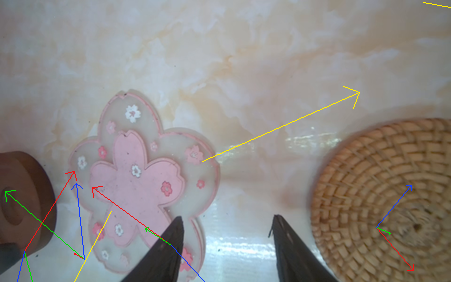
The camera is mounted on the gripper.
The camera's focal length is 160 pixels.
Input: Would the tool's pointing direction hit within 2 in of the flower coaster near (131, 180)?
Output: no
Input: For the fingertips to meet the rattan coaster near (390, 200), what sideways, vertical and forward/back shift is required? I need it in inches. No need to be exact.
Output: 4 in to the right, 1 in up, 0 in forward
